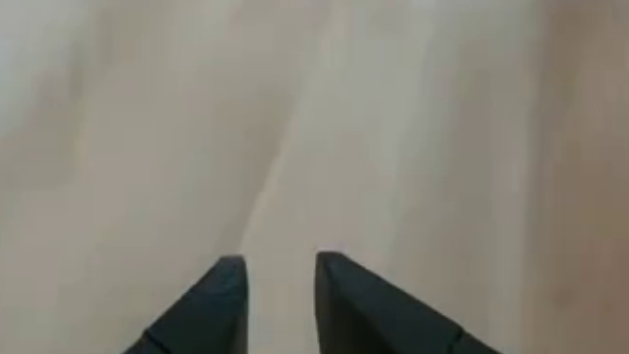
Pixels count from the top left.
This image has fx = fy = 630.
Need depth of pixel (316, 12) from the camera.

approx. 0.275 m

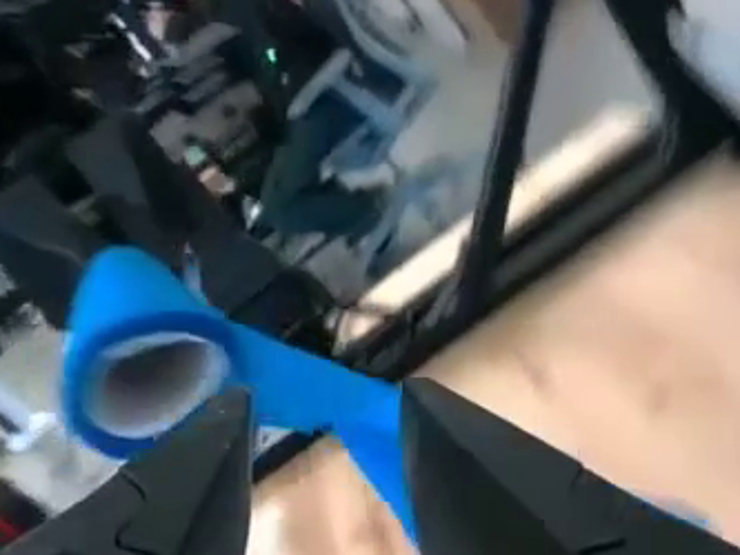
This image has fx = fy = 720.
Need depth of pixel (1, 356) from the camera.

approx. 0.258 m

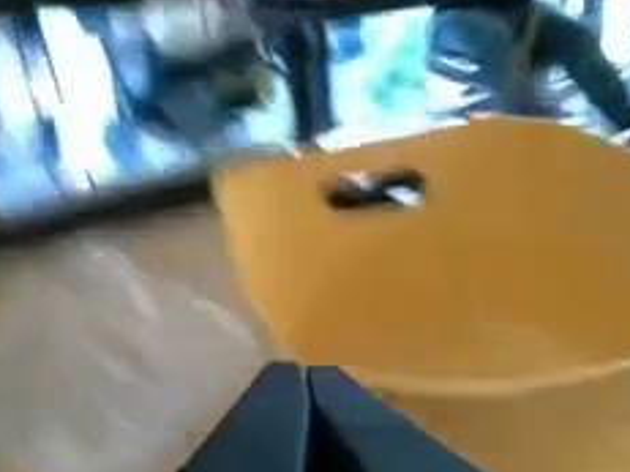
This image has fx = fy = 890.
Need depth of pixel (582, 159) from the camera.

approx. 0.465 m

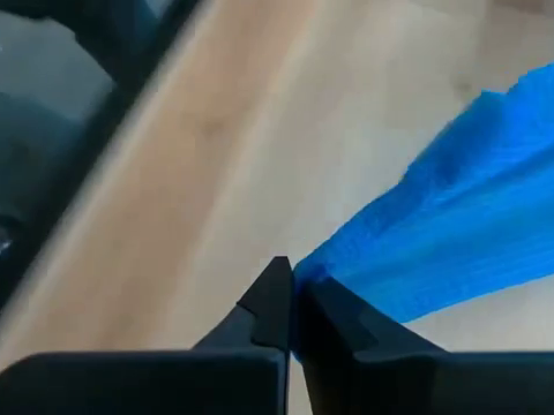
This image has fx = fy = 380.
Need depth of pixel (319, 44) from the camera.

approx. 0.184 m

